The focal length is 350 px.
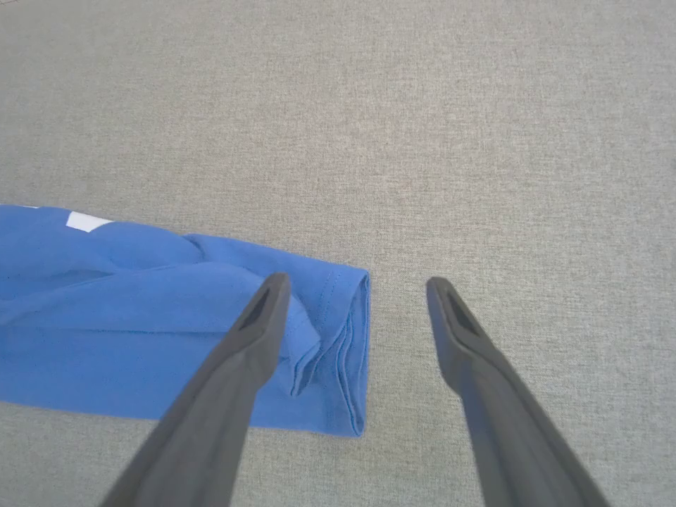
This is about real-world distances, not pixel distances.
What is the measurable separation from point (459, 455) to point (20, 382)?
0.274 metres

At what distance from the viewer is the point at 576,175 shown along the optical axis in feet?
0.654

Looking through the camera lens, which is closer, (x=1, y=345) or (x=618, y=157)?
(x=618, y=157)

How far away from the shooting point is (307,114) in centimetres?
24.2

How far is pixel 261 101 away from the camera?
25.2cm

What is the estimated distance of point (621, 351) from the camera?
17.4cm

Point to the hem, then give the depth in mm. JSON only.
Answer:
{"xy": [354, 352], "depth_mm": 187}

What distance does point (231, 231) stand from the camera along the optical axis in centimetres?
22.6

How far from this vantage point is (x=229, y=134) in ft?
0.812

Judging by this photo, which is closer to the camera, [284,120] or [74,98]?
[284,120]

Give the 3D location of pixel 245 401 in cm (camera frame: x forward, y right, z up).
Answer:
(7.4, -2.0, -3.1)

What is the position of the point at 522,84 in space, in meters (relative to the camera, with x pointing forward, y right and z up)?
(0.222, 0.121, 0.111)

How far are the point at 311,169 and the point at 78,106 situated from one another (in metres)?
0.217

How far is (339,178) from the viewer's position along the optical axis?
0.222 meters

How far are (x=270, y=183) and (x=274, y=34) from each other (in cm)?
13.5

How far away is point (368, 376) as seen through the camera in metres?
0.190

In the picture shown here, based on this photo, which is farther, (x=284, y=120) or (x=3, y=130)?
(x=3, y=130)

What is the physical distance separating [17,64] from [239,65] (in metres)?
0.243
